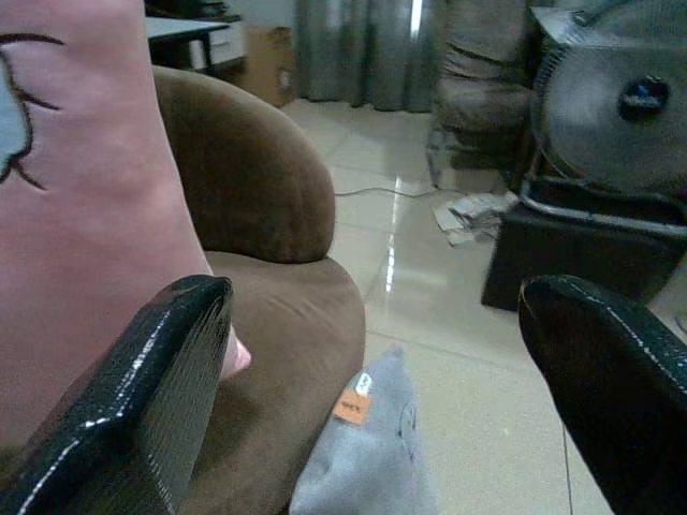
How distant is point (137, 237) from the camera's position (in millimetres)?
265

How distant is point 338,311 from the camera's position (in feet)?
2.353

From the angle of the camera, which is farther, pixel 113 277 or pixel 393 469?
pixel 393 469

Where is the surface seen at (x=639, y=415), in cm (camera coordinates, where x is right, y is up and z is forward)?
(4.5, -2.5, 6.7)

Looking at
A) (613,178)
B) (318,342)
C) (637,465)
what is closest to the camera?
(637,465)

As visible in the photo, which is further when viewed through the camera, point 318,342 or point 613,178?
point 613,178

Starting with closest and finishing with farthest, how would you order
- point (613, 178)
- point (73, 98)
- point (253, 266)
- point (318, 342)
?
point (73, 98) < point (318, 342) < point (253, 266) < point (613, 178)

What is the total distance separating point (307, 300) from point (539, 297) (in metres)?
0.637

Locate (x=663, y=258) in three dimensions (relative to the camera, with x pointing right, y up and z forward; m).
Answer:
(0.741, -0.008, 1.007)

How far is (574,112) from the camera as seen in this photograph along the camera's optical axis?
101.0 centimetres

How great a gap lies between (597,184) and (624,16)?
363 mm

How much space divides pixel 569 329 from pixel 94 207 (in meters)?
0.245

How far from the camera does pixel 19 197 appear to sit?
22.6cm

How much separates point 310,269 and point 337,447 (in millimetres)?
362

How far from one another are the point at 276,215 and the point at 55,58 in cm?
58.4

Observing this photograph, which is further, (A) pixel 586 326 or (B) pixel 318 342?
(B) pixel 318 342

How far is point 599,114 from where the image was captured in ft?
3.229

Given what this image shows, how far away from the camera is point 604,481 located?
0.078 meters

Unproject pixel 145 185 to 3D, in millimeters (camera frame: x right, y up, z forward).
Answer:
(-116, 41, 258)

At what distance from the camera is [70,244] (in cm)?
24.6

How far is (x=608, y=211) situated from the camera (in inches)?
41.64

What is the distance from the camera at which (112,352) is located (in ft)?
0.212
